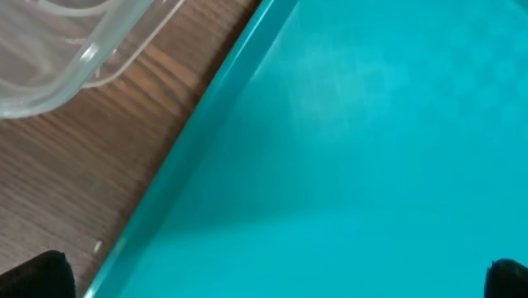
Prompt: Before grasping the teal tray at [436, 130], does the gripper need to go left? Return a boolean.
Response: false

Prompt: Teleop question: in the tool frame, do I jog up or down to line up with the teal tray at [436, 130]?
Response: down

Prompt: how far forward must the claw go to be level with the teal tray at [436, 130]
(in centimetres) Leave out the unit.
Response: 14.1

